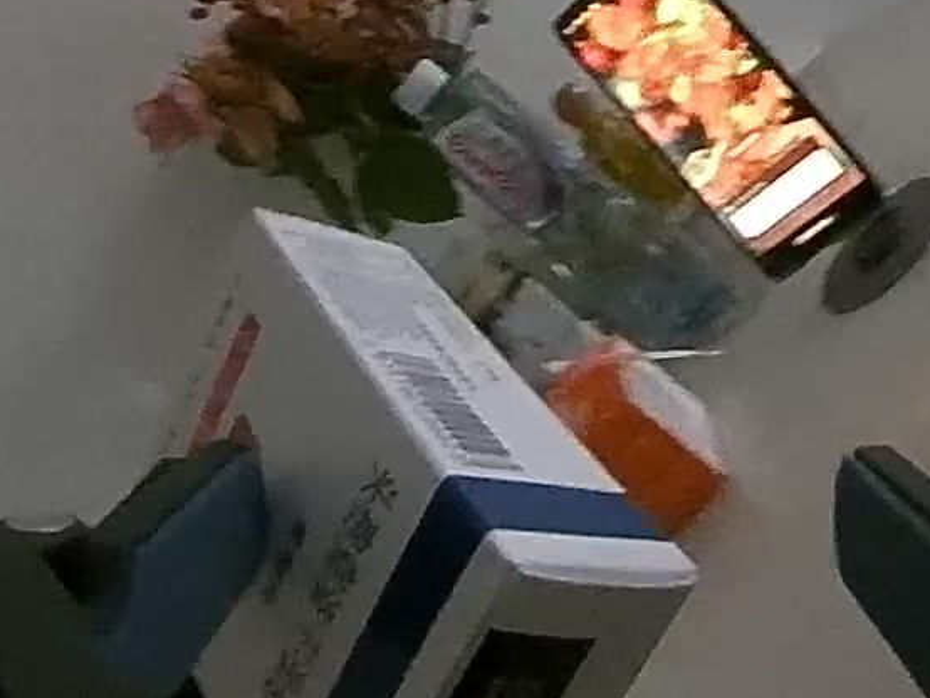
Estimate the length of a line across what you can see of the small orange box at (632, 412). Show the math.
Actual size ≈ 10.0 cm
Opposite edges: (579, 352), (714, 504)
Size in pixels = √((714 - 579)² + (504 - 352)²) = 203 px
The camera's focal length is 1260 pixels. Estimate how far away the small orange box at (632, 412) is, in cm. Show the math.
Distance = focal length · actual size / size in pixels = 1260 · 10.0 / 203 = 62.1 cm
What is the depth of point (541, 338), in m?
0.81
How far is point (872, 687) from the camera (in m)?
0.39
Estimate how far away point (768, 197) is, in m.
0.58
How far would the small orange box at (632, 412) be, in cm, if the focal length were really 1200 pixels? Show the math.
Distance = focal length · actual size / size in pixels = 1200 · 10.0 / 203 = 59.1 cm
